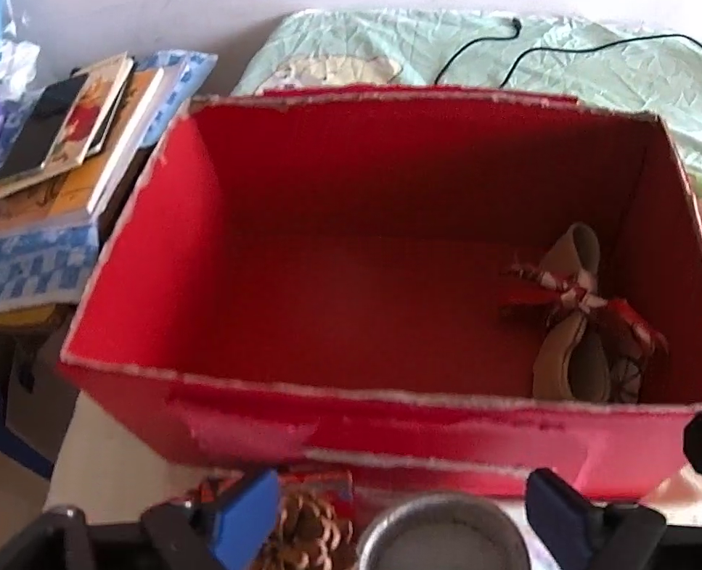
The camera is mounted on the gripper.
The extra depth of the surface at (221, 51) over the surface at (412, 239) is 34.2 centimeters.
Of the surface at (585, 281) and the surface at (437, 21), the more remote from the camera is the surface at (437, 21).
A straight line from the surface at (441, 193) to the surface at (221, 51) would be 54.1 centimeters long.
